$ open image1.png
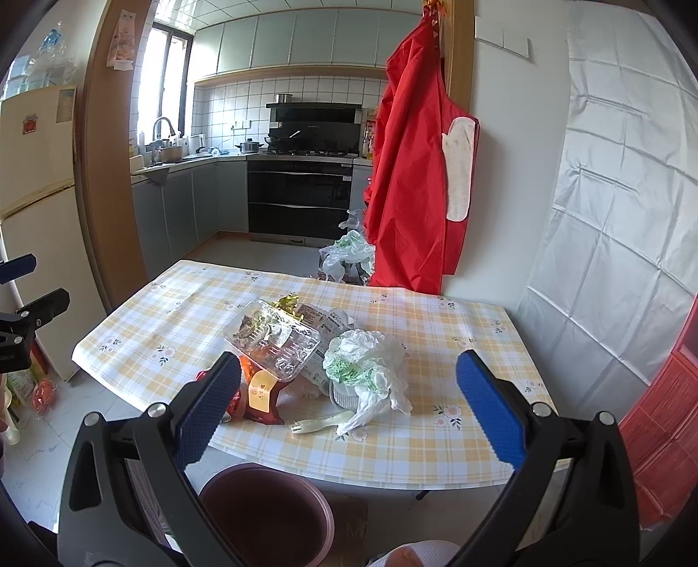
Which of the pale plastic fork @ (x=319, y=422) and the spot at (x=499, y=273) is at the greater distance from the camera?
The spot at (x=499, y=273)
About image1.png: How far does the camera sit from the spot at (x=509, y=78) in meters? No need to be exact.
0.49 m
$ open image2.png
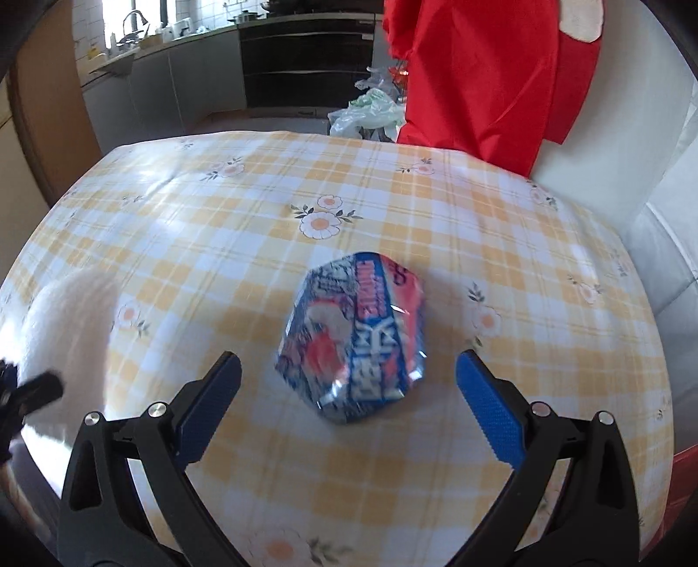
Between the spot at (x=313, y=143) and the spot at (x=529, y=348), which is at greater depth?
The spot at (x=313, y=143)
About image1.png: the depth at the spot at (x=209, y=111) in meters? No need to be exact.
2.26 m
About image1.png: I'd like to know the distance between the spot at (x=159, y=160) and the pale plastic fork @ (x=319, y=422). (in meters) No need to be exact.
2.41 m
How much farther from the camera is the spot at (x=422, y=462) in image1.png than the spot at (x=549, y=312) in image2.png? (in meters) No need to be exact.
0.15 m
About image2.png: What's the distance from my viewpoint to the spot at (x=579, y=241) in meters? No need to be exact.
0.28 m
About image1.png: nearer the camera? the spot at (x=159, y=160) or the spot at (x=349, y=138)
The spot at (x=159, y=160)
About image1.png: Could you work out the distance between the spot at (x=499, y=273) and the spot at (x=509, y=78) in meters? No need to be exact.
0.62 m
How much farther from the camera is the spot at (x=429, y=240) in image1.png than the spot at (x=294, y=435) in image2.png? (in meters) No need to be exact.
0.58 m
